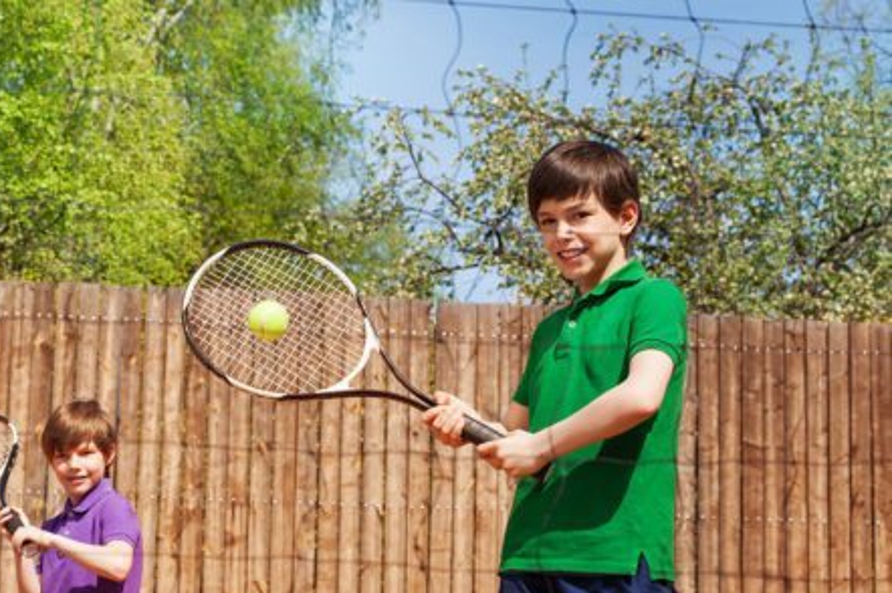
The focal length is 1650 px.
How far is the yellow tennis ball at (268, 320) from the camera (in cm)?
458.6
